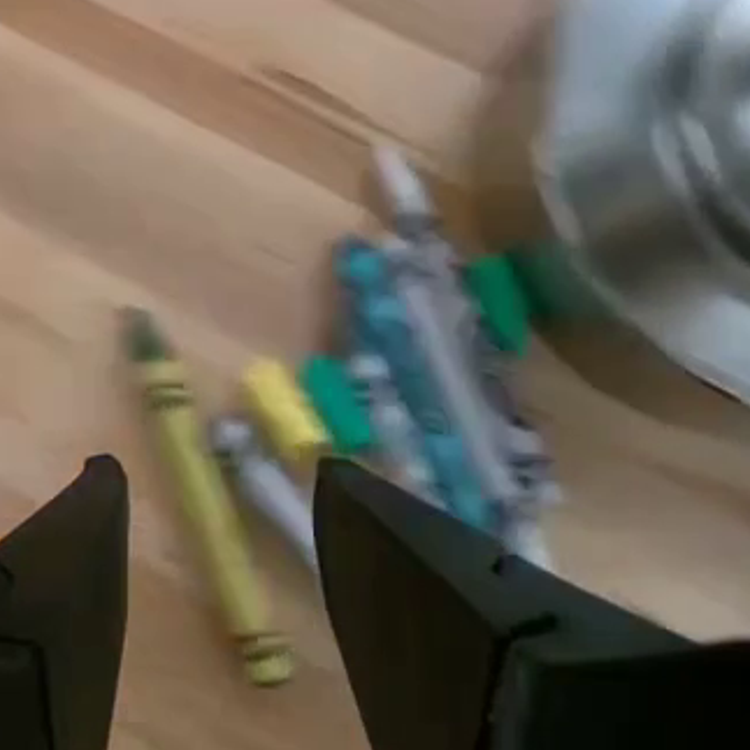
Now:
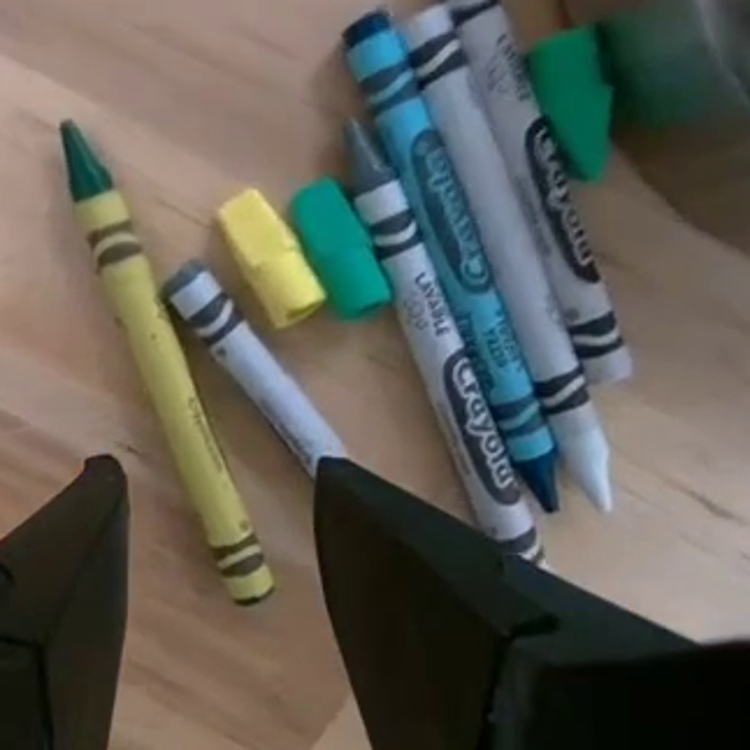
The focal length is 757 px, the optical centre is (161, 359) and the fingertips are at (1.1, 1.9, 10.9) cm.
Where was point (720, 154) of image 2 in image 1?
[606, 340]
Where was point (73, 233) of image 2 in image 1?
[134, 388]
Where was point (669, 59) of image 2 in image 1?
[557, 277]
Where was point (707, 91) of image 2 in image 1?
[583, 299]
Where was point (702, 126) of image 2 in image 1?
[592, 320]
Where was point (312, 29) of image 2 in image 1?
[307, 245]
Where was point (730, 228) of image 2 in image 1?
[621, 390]
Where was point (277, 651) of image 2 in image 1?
[295, 732]
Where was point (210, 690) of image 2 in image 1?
out of view
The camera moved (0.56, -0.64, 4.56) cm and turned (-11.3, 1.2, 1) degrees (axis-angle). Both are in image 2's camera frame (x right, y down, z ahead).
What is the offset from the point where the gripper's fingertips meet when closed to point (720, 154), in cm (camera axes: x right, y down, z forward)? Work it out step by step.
Same point in image 1: (606, 340)
Lens distortion: small
Without the rotation = (606, 340) rotated by (11.3, -1.2, -1) degrees = (594, 181)
Disparity in x = 594 - 720 = -126 px
Pixels from centre = 594 - 161 = 433 px
Depth = (focal length × move right - pixels from centre × move ahead) / disparity = (757 × 0.56 - 433 × 4.56) / (-126) = (423.92 - 1974.48) / (-126) = -1550.56 / (-126) = 12.3 cm
Right of the camera = (x - centre x) × depth / focal length = (720 - 161) × 12.3 / 757 = 9.1 cm
Down from the camera = (y - centre y) × depth / focal length = (154 - 359) × 12.3 / 757 = -3.3 cm
Offset = (right, down, depth) - fingertips = (9.1, -3.3, 12.3) - (1.1, 1.9, 10.9) = (8.0, -5.2, 1.4) cm
Is that point where the fingertips would close? no
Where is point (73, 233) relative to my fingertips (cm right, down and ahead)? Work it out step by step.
Same point in image 1: (134, 388)
Lens distortion: small
Without the rotation = (134, 388) rotated by (11.3, -1.2, -1) degrees = (117, 238)
Disparity in x = 117 - 73 = 44 px
Pixels from centre = 117 - 161 = -44 px
Depth = (focal length × move right - pixels from centre × move ahead) / disparity = (757 × 0.56 - (-44) × 4.56) / 44 = (423.92 - (-200.64)) / 44 = 624.56 / 44 = 14.2 cm
Right of the camera = (x - centre x) × depth / focal length = (73 - 161) × 14.2 / 757 = -1.7 cm
Down from the camera = (y - centre y) × depth / focal length = (233 - 359) × 14.2 / 757 = -2.4 cm
Offset = (right, down, depth) - fingertips = (-1.7, -2.4, 14.2) - (1.1, 1.9, 10.9) = (-2.8, -4.3, 3.3) cm
Is that point where the fingertips would close? no
